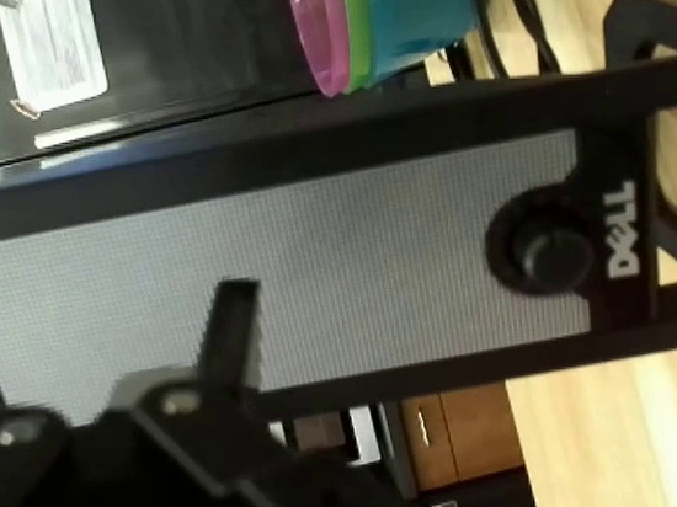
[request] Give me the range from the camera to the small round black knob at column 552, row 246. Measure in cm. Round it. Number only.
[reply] 17
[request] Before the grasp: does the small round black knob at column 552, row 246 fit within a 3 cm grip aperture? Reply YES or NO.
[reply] YES
